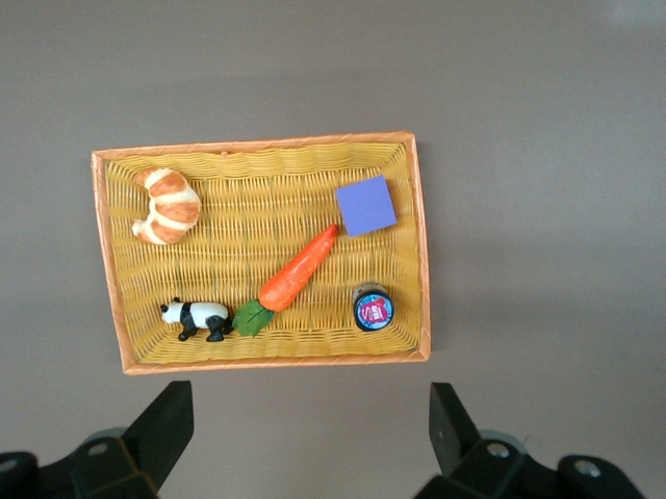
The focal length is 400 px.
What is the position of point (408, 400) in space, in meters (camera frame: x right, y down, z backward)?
(0.103, 0.211, -0.577)

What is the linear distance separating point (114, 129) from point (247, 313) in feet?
1.009

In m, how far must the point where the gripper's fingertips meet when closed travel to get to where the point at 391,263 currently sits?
0.391

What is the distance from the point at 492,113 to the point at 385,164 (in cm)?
16.2

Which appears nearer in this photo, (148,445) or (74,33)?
(148,445)

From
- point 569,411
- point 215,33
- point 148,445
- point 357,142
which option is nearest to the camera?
point 148,445

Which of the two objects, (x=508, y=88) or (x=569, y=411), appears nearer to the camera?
(x=508, y=88)

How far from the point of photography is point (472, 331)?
56.5 centimetres

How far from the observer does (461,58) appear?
1.734 ft

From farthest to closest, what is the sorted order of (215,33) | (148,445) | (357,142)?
(215,33) > (357,142) > (148,445)

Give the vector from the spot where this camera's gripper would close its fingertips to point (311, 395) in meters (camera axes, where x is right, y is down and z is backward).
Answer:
(-0.025, 0.141, -0.414)

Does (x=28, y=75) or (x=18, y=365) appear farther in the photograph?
(x=18, y=365)

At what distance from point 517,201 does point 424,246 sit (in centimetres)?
16.6

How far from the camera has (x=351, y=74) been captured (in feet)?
1.745

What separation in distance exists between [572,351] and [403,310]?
0.843 ft

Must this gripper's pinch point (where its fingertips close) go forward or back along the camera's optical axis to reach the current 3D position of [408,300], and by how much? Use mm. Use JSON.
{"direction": "forward", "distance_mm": 359}

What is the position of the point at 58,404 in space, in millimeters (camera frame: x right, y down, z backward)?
(-404, 220, -582)

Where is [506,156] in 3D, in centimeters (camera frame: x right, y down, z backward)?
(22.9, -13.1, -54.0)

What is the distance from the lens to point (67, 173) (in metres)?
0.548

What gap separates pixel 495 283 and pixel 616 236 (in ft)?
0.579

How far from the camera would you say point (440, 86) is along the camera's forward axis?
53.2 cm

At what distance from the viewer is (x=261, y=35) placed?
0.529 m

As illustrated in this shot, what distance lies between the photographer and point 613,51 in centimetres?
52.5

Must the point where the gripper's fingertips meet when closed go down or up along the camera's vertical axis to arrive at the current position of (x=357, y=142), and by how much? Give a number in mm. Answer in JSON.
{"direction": "up", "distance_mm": 196}

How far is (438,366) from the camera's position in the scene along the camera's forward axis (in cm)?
57.1

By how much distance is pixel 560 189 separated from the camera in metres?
0.544

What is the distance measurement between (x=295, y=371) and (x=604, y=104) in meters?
0.556
